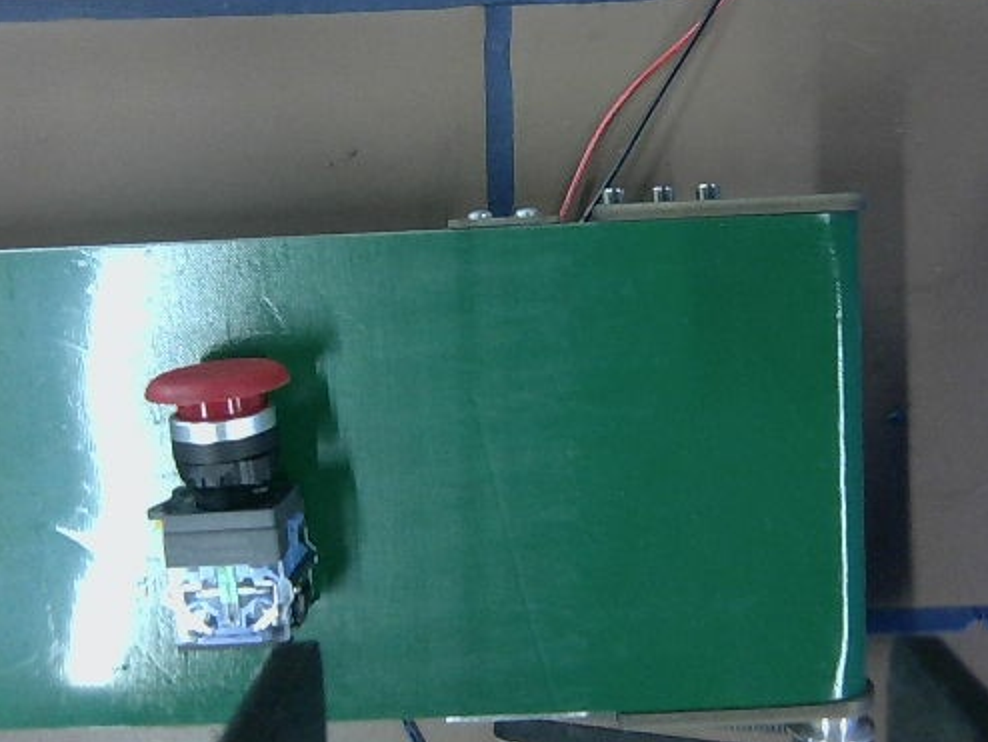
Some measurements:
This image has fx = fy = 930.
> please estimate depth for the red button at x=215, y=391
27.0 centimetres
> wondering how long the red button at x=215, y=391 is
3.8 centimetres
